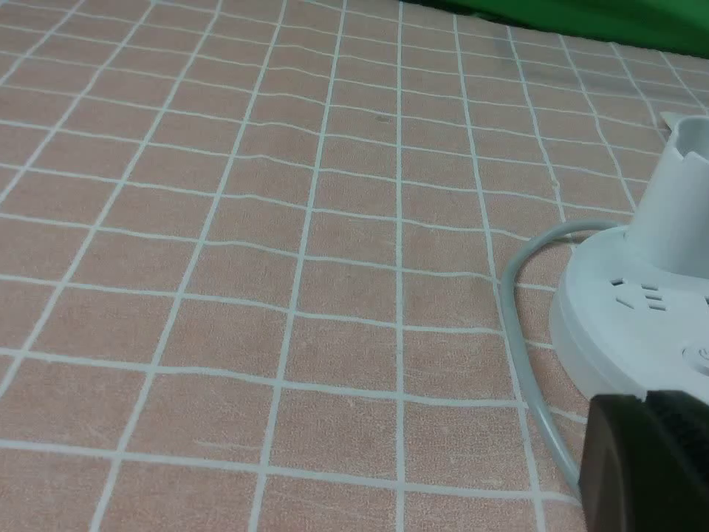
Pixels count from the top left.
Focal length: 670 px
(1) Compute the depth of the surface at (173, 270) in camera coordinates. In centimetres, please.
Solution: Depth: 33.0 cm.
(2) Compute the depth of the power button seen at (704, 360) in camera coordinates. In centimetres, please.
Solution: Depth: 26.1 cm.
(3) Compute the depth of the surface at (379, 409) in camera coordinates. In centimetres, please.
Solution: Depth: 27.4 cm.
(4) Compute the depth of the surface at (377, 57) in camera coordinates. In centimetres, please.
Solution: Depth: 54.7 cm.
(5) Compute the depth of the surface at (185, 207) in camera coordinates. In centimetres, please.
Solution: Depth: 36.9 cm.
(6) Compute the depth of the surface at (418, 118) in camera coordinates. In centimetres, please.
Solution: Depth: 47.3 cm.
